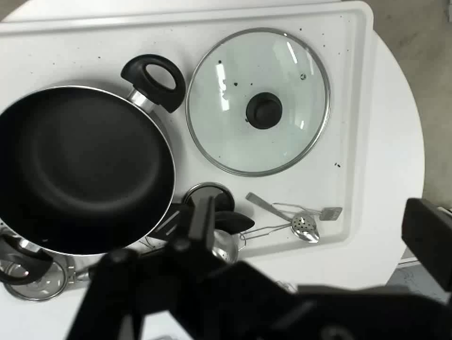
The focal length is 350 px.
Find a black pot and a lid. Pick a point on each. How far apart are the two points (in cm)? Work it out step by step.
Black pot: pixel (77, 163), depth ≈ 56.6 cm
Lid: pixel (259, 87), depth ≈ 57.7 cm
Offset across the image ≈ 32.4 cm
Depth offset = 57.7 − 56.6 = 1.1 cm
Total distance = √(offset across the image² + depth offset²) = √(32.4² + 1.1²) = 32.4 cm
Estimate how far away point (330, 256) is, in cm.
74.5
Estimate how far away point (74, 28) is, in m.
0.494
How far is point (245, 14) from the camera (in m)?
0.528
